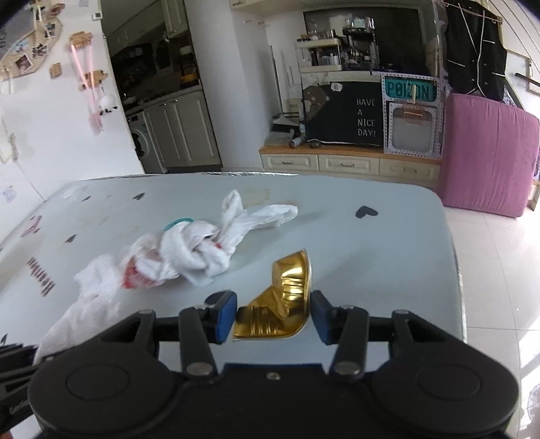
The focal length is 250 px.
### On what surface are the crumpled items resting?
They are resting on a pale grey-blue table with dark markings.

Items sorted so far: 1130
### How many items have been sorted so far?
So far, 1130 items have been sorted.

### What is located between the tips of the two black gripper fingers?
A crumpled gold object

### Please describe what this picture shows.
A black two-fingered gripper is positioned around a crumpled gold object on a pale table, with crumpled white and red material nearby and cabinets in the background.

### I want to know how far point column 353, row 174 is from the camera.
185.2 cm or so.

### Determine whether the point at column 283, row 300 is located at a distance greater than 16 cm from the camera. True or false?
false

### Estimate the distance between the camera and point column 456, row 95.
I'd say 103.2 cm.

